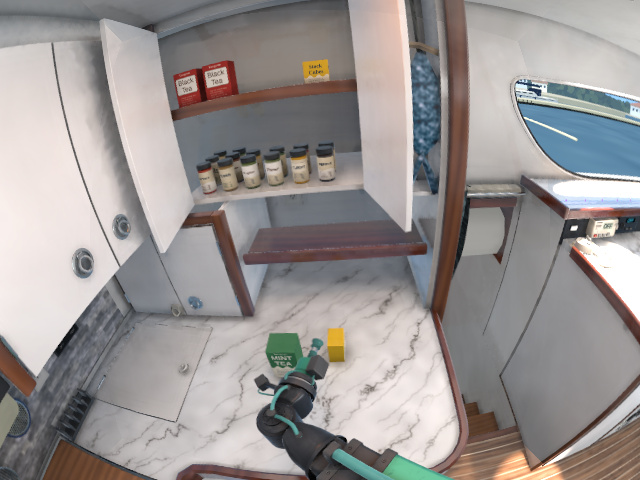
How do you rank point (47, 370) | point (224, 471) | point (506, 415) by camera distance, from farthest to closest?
point (506, 415) → point (47, 370) → point (224, 471)

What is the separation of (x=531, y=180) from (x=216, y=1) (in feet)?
4.365

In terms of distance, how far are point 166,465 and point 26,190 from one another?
2.044 feet

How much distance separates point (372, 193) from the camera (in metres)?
0.654

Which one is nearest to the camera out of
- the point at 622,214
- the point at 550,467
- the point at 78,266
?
the point at 78,266

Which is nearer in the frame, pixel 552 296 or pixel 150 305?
pixel 150 305

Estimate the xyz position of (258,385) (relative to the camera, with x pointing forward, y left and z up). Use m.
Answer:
(0.506, 0.118, -0.278)

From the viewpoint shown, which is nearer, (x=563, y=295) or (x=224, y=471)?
(x=224, y=471)

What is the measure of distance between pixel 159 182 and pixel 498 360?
190.4 cm

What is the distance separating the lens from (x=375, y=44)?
433 mm

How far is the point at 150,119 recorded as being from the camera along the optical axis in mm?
520

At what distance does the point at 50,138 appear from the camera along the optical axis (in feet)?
1.024

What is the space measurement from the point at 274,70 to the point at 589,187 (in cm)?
152.8

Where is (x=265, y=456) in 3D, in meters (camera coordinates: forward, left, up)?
(0.500, 0.116, -0.462)

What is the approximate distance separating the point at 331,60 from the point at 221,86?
0.341 m

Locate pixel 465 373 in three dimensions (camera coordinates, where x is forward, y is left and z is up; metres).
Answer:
(1.994, -1.171, -1.075)

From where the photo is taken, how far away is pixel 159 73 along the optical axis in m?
0.554

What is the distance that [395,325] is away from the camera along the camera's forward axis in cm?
79.4

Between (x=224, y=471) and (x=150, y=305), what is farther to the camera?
(x=150, y=305)

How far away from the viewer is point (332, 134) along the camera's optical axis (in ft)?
3.303

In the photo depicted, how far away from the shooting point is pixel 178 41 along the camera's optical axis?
667mm

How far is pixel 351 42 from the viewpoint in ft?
2.322

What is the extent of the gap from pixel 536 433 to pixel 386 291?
3.777 feet
